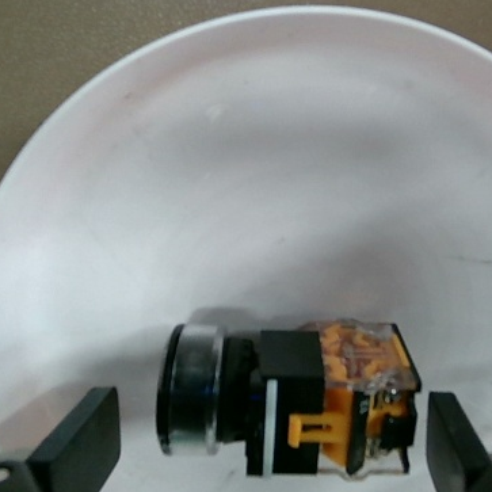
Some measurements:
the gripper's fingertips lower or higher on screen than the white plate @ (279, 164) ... lower
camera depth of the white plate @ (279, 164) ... 0.148 meters
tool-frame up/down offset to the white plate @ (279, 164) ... 0.075 meters up
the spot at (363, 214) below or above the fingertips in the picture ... above
